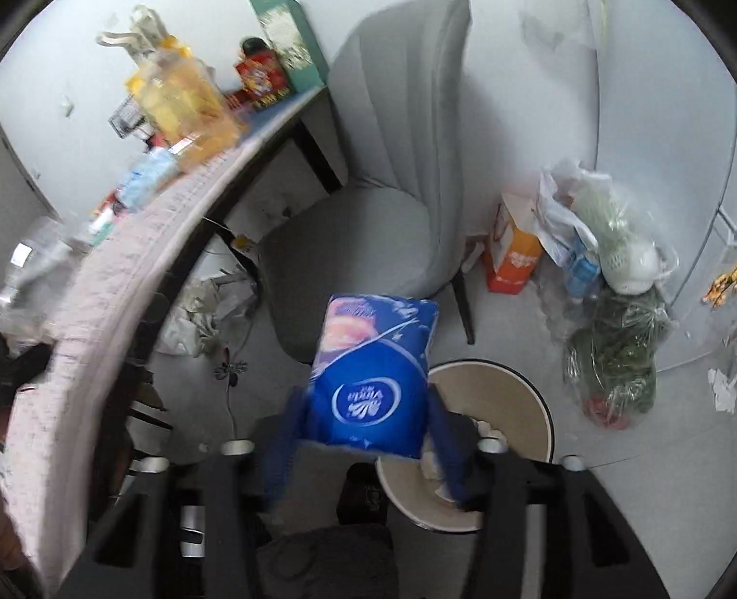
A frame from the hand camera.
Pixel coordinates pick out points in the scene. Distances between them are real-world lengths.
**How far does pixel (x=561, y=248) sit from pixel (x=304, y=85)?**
30.3 inches

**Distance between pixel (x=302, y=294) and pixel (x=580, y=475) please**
21.4 inches

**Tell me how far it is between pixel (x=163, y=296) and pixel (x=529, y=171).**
37.5 inches

